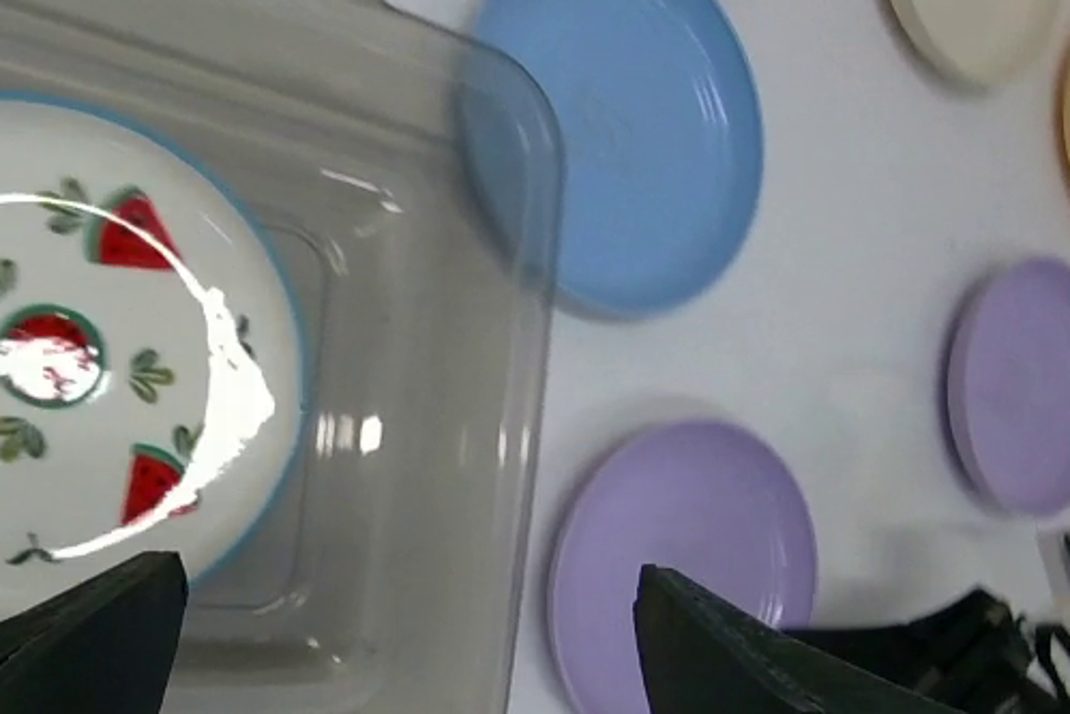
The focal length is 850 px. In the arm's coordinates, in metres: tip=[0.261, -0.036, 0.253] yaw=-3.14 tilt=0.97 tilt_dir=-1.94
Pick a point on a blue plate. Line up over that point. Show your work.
Blue plate: at (631, 46)
Going straight down, the gripper lands at: (163, 514)
Error right in the image ~ 0.246 m
Error up in the image ~ 0.259 m
Image right, in the arm's axes = (cos(yaw), sin(yaw)) = (cos(-3.14), sin(-3.14)) = (-1.000, -0.002)
Image up, in the arm's axes = (-sin(yaw), cos(yaw)) = (0.002, -1.000)
Move = error right * image right + error up * image up = 0.246 * (-1.000, -0.002) + 0.259 * (0.002, -1.000) = (-0.245, -0.259) m
Target = tip + move = (0.261, -0.036) + (-0.245, -0.259) = (0.016, -0.295) m
Distance to move = sqrt((-0.245)**2 + (-0.259)**2) = 0.357 m
Already lined up (within 0.02 m)? 0.357 >= 0.02, so no
